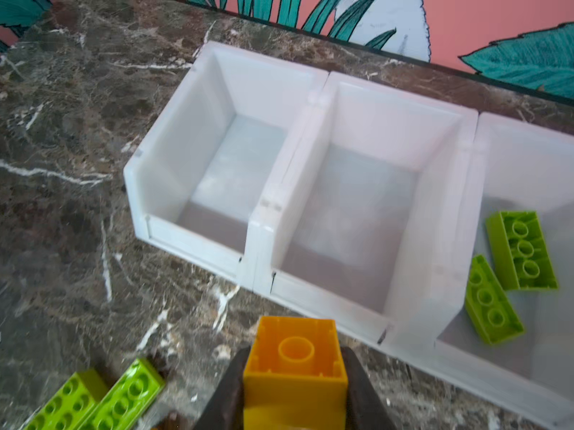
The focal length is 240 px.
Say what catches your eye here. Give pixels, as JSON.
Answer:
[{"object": "yellow brick", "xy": [294, 345]}]

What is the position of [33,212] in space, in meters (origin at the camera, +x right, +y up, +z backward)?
(-0.287, 0.002, -0.280)

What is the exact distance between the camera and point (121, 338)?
225mm

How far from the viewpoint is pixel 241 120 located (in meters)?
0.293

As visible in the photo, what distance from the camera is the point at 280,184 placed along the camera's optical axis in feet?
0.569

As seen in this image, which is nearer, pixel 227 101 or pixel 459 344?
pixel 459 344

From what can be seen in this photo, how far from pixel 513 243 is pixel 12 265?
490mm

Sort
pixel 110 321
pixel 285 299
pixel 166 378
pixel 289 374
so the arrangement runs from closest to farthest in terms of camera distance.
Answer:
pixel 289 374 → pixel 285 299 → pixel 166 378 → pixel 110 321

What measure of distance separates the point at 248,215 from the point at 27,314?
0.774 feet

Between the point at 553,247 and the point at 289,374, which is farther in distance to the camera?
the point at 553,247

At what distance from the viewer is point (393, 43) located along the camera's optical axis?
0.339 m

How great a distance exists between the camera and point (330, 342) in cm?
8.0

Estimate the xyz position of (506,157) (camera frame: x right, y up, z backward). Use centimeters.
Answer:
(17.6, 4.3, -19.2)

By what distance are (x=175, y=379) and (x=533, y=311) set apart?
0.312 m

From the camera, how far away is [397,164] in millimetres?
253

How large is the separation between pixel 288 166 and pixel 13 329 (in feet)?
1.002

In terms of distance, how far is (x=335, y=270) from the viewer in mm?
224

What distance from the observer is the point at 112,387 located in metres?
0.211
